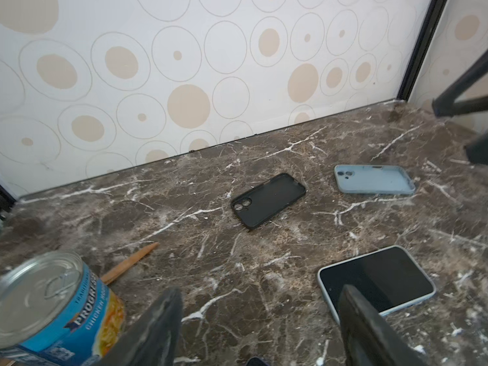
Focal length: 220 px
the soup can at column 49, row 317 observed depth (inches): 7.7
the black phone case at column 272, row 195 observed depth (inches): 17.5
the light blue phone case at column 359, row 179 observed depth (inches): 18.5
Vertical direction from the gripper axis to the soup can at column 49, row 317 in wrist view: down
the light blue phone case at column 359, row 179 left/right from fingers (inches; positive means right): 8.6
the soup can at column 49, row 317 left/right of gripper: left
the black phone case at column 272, row 195 L/R of the gripper: right
